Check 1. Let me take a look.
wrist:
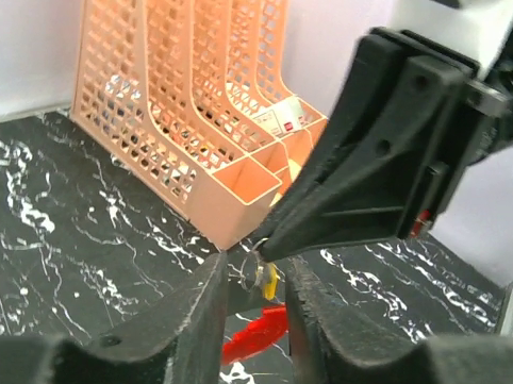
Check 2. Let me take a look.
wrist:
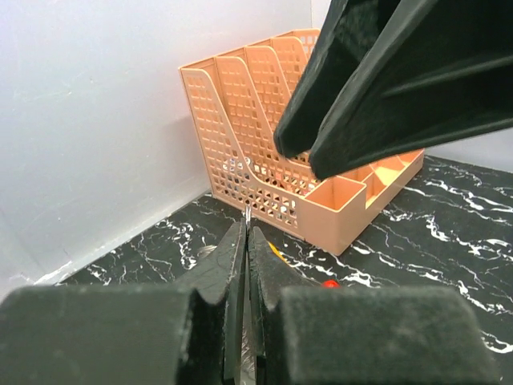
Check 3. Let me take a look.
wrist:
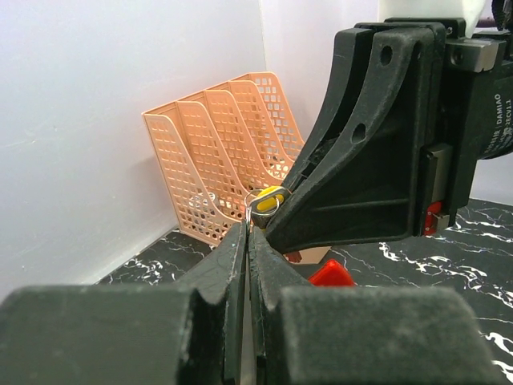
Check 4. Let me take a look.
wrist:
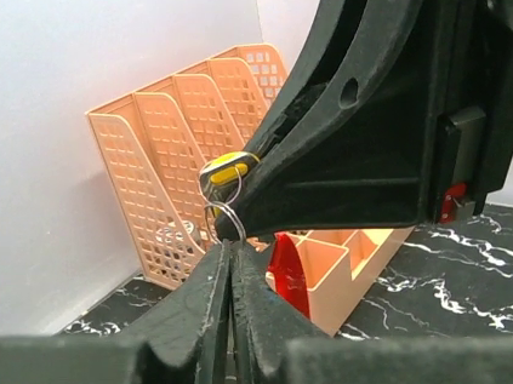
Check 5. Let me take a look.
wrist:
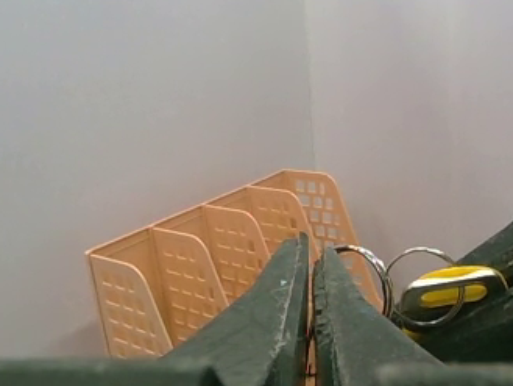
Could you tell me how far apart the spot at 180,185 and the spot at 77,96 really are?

0.172 m

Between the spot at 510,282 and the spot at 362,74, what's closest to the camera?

The spot at 510,282

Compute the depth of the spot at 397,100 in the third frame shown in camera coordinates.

0.133 m

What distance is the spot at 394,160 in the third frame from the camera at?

0.146 m

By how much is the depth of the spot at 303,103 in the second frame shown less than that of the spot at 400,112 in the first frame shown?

0.056 m

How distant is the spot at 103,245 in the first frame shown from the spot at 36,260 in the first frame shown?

0.072 m

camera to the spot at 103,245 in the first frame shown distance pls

0.482 m

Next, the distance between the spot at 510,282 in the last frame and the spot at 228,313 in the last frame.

0.070 m

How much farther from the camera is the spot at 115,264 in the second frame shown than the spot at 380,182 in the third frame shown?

0.409 m

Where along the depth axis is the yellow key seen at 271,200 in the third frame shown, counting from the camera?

0.162 m

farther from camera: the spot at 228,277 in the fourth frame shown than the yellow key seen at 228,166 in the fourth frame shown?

Nope

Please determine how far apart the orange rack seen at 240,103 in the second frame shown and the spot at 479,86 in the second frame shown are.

0.519 m

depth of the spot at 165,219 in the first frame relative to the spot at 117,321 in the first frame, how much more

0.129 m

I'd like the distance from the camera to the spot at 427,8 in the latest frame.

0.760 m

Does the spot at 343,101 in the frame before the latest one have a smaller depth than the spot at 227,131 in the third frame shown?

Yep

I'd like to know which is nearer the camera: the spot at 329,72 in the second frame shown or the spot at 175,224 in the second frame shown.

The spot at 329,72 in the second frame shown

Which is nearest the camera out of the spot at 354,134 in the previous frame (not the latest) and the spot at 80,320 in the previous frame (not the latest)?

The spot at 354,134 in the previous frame (not the latest)

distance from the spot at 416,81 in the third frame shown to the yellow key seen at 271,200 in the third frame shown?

0.083 m

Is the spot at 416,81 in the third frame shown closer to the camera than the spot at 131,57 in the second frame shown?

Yep

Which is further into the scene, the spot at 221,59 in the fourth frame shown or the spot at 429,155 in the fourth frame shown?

The spot at 221,59 in the fourth frame shown

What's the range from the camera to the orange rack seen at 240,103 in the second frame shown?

0.607 m

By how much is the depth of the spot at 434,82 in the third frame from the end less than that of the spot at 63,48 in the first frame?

0.493 m

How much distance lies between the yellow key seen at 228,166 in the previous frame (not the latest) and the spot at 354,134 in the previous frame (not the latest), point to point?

0.047 m

